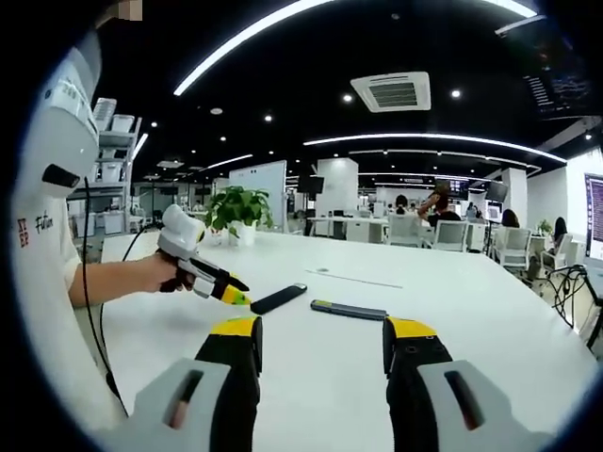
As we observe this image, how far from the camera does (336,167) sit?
5.389m

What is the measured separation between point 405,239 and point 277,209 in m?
1.770

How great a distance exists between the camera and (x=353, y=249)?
3.134ft

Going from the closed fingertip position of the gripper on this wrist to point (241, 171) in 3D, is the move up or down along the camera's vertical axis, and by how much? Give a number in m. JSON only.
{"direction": "up", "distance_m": 0.692}

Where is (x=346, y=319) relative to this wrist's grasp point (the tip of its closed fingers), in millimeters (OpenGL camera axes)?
(39, -106, -203)

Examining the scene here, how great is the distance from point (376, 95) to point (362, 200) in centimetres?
369.2

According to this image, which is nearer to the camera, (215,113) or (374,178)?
(215,113)

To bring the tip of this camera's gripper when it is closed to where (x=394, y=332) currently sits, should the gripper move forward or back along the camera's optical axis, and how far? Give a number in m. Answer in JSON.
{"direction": "back", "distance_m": 0.042}

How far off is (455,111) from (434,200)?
1.878 metres

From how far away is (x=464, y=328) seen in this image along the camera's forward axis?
0.826ft

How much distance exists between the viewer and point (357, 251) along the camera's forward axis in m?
0.885

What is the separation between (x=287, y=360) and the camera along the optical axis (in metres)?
0.220

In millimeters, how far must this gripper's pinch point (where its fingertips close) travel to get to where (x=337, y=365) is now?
147

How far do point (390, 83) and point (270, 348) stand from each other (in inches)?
101.58

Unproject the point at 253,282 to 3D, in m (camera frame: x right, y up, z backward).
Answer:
(-0.169, -0.136, -0.489)

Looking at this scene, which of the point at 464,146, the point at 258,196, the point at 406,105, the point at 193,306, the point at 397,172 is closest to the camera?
the point at 193,306

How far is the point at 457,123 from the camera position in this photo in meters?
2.657

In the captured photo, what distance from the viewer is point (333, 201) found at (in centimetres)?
545.7

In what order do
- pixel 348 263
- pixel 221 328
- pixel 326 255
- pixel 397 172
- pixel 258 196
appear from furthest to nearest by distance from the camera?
pixel 397 172 → pixel 258 196 → pixel 326 255 → pixel 348 263 → pixel 221 328

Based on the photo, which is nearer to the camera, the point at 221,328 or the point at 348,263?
the point at 221,328

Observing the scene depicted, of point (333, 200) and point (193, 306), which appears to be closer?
point (193, 306)

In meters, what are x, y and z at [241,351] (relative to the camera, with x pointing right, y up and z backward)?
(-0.034, -0.053, -0.070)

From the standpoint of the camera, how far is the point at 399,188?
17.342 ft

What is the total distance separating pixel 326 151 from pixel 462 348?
220.00 inches

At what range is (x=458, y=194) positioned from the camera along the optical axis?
2635mm

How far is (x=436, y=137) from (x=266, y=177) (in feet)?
13.098

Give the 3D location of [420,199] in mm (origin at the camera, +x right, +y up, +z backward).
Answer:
(2912, 888, -5092)
